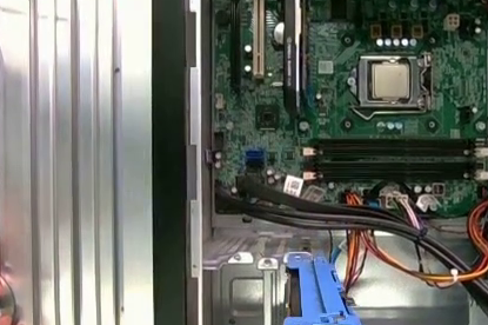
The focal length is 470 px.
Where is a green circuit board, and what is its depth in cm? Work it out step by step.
Location: (392, 8)
Endpoints: (214, 64), (487, 64)
Apparent size = 487 - 214 = 273 px
Actual size ~ 24.2 cm
Depth = focal length * actual size / apparent size = 470 * 24.2 / 273 = 41.7 cm
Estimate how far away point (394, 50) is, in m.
0.409
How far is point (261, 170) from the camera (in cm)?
41.3
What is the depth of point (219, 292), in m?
0.429
